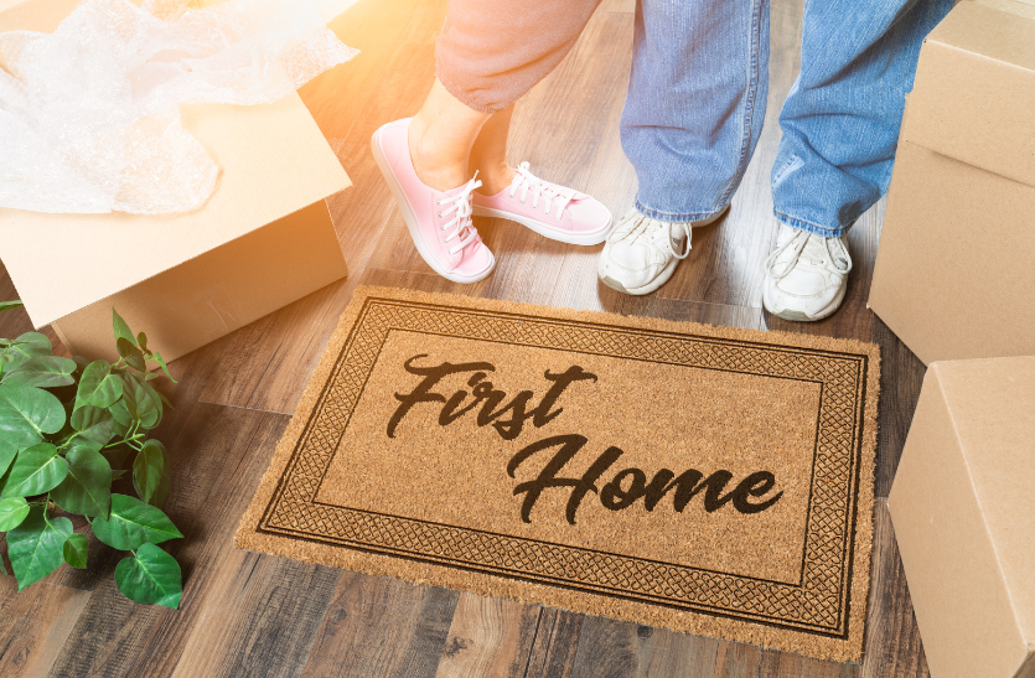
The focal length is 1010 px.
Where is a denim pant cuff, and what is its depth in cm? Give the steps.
Pixel: (676, 216)
Edge pixels: (636, 210), (724, 208)
Span in the image = √((724 − 636)² + (210 − 208)²) = 88 px
Real span ≈ 11.0 cm
Distance from the camera = focal length × real span ÷ span in the image = 1010 × 11.0 ÷ 88 = 126.2 cm
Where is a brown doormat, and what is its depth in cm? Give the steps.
Pixel: (588, 466)
Edge pixels: (290, 427), (870, 501)
Span in the image = √((870 − 290)² + (501 − 427)²) = 585 px
Real span ≈ 65.5 cm
Distance from the camera = focal length × real span ÷ span in the image = 1010 × 65.5 ÷ 585 = 113.1 cm
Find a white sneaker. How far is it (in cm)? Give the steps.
Pixel: (645, 252)
Edge pixels: (600, 277), (728, 206)
Span in the image = √((728 − 600)² + (277 − 206)²) = 146 px
Real span ≈ 18.5 cm
Distance from the camera = focal length × real span ÷ span in the image = 1010 × 18.5 ÷ 146 = 128.0 cm
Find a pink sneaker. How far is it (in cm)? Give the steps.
Pixel: (433, 211)
Edge pixels: (379, 129), (477, 280)
Span in the image = √((477 − 379)² + (280 − 129)²) = 180 px
Real span ≈ 23.3 cm
Distance from the camera = focal length × real span ÷ span in the image = 1010 × 23.3 ÷ 180 = 130.7 cm
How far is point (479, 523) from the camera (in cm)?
110.1
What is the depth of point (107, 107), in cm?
111.5
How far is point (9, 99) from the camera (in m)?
1.10
